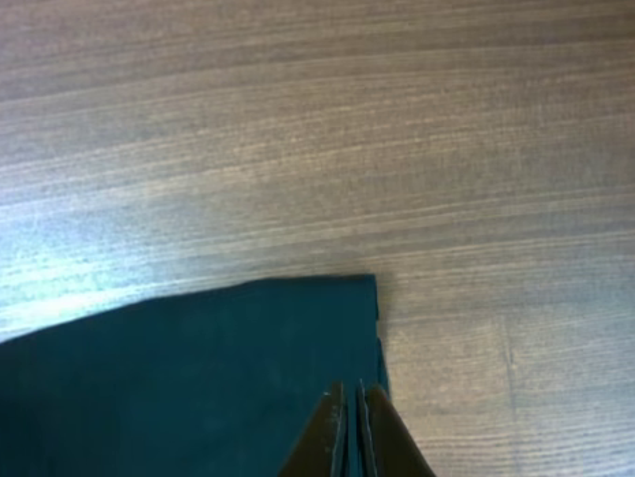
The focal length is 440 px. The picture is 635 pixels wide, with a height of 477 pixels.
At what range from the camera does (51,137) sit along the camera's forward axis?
30.4 cm

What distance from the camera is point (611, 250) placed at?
25.1 cm

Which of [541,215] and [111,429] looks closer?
[541,215]

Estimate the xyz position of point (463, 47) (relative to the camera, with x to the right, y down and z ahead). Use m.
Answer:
(0.093, -0.121, 0.273)

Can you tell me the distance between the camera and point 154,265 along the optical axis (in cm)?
28.8

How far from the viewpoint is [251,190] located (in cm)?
28.4

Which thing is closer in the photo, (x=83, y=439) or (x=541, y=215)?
(x=541, y=215)

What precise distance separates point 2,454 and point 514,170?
35.7 centimetres

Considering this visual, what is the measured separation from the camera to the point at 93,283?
0.960ft

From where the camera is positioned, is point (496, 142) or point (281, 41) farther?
point (281, 41)

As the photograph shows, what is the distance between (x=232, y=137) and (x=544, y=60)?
0.203 m

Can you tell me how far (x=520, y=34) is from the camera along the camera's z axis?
0.882ft

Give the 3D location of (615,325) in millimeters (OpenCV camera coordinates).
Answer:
(179, 53, 248)

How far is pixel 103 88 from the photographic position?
30.2cm

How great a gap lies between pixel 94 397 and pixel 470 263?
0.795ft

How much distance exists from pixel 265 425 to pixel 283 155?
0.544ft

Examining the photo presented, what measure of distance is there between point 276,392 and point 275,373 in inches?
0.45

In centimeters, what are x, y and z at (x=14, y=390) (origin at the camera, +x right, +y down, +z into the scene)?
(-18.3, 9.2, 28.5)

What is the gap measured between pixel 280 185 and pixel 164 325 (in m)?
0.113

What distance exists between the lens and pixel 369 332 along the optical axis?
0.265 metres

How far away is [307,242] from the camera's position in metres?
0.276
